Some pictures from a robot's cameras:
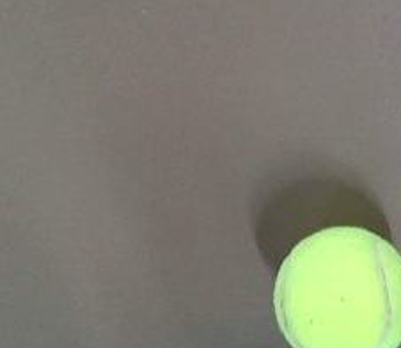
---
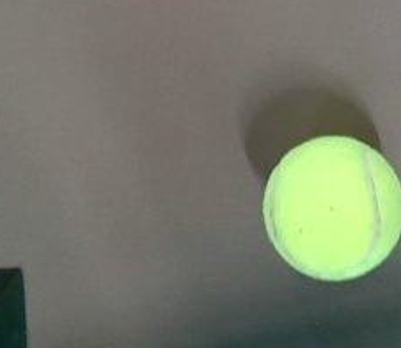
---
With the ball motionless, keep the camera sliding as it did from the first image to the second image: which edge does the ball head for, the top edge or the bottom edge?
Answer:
the top edge
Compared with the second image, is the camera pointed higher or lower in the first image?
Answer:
higher
